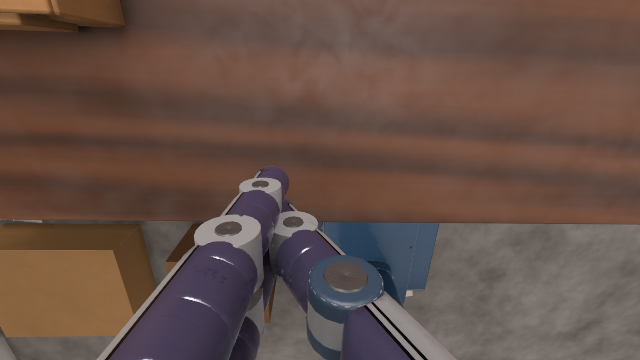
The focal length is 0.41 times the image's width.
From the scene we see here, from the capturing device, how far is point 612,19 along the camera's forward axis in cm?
23.0

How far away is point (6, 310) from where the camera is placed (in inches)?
43.47

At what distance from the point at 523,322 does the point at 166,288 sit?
1.982 m

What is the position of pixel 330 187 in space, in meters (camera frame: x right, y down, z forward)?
(0.011, 0.008, 0.282)

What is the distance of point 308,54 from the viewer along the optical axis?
23.3 cm

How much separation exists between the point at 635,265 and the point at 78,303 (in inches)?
100.20

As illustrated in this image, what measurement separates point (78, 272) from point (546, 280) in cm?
208.6

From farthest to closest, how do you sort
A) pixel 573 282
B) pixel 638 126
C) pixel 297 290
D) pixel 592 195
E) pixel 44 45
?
pixel 573 282 → pixel 592 195 → pixel 638 126 → pixel 44 45 → pixel 297 290

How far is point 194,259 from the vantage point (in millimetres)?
63

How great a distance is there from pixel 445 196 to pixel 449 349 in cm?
169.2

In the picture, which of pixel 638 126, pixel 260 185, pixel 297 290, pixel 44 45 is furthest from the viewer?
pixel 638 126

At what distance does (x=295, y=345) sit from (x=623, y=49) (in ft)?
5.479

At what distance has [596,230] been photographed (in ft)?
4.175

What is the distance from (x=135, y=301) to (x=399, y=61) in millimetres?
1381

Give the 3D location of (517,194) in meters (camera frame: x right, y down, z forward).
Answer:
(0.210, 0.015, 0.293)

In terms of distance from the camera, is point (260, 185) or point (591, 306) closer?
point (260, 185)

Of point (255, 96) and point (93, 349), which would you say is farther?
point (93, 349)

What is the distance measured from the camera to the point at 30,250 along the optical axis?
999 mm

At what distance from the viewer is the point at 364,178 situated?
0.279 meters

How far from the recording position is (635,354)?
163.5cm

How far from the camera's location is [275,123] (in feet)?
0.835

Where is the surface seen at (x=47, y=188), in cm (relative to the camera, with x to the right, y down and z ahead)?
(-26.9, 0.8, 27.2)

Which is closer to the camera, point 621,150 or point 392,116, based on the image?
point 392,116
